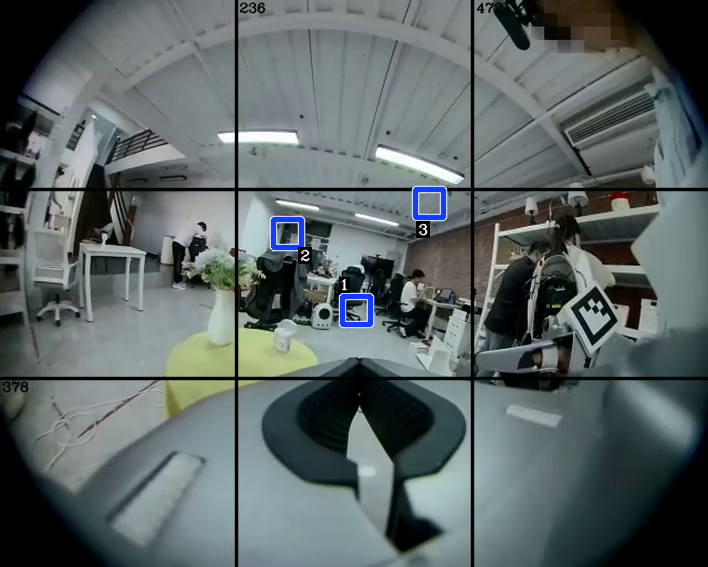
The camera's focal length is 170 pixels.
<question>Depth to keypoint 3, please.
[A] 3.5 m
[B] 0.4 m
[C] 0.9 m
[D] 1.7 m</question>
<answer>[A]</answer>
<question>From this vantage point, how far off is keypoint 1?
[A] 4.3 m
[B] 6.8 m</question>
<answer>[A]</answer>
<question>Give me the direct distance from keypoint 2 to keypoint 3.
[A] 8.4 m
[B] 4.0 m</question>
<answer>[B]</answer>
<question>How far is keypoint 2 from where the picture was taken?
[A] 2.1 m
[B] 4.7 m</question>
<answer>[B]</answer>
